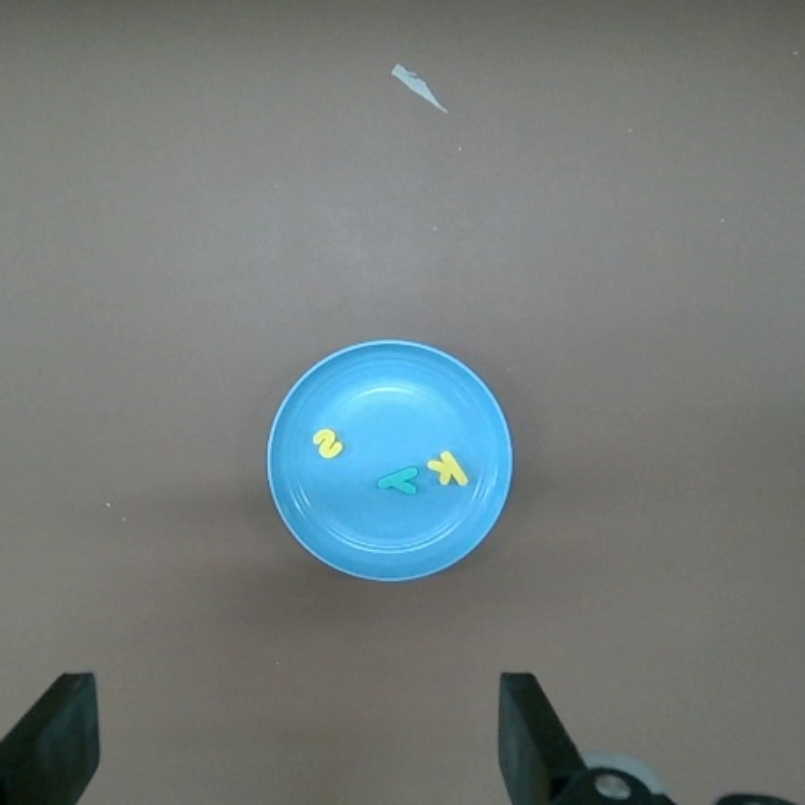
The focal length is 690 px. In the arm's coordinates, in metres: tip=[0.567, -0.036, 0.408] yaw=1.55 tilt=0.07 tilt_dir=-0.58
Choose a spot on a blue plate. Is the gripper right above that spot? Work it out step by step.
Blue plate: pixel (391, 462)
Spot straight below the gripper: (350, 431)
Error right in the image ≈ 0.034 m
Error up in the image ≈ -0.026 m
Image right, in the arm's axes = (cos(yaw), sin(yaw)) = (cos(1.55), sin(1.55)) = (0.021, 1.000)
Image up, in the arm's axes = (-sin(yaw), cos(yaw)) = (-1.000, 0.021)
Move = error right × image right + error up × image up = 0.034 × (0.021, 1.000) + (-0.026) × (-1.000, 0.021) = (0.027, 0.033) m
Target = tip + move = (0.567, -0.036) + (0.027, 0.033) = (0.594, -0.003) m
Length of the move = √(0.027² + 0.033²) = 0.043 m
Lined up (within 0.02 m)? 0.043 ≥ 0.02, so no
